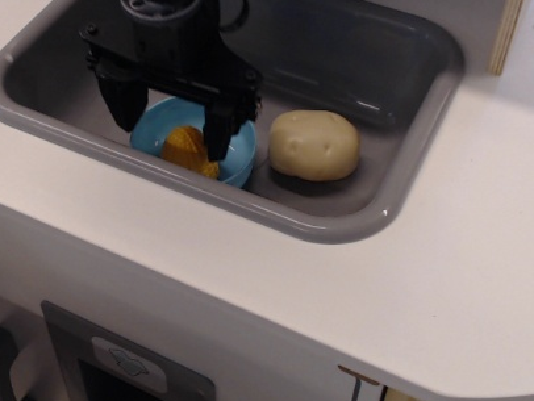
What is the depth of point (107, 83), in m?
0.439
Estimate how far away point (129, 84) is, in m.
0.452
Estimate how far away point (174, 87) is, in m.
0.432
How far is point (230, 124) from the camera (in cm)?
42.1
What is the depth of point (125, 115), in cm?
46.0
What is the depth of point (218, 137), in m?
0.434
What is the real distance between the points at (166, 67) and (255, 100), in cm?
5.1
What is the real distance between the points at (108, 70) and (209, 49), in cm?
5.8
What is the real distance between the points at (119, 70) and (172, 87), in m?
0.032
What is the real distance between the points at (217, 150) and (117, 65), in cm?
7.3
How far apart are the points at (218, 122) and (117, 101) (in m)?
0.063
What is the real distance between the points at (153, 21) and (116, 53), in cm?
5.5
